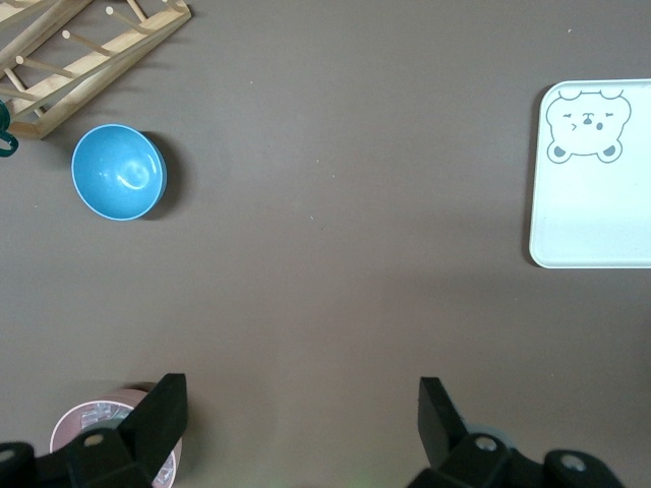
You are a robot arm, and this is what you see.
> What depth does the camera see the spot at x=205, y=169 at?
60.1 cm
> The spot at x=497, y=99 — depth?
56.1 cm
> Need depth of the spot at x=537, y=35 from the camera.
54.3 cm
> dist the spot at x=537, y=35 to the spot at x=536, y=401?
55.6 cm
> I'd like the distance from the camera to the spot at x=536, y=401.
63.8 cm
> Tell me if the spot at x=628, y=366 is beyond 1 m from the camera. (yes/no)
no
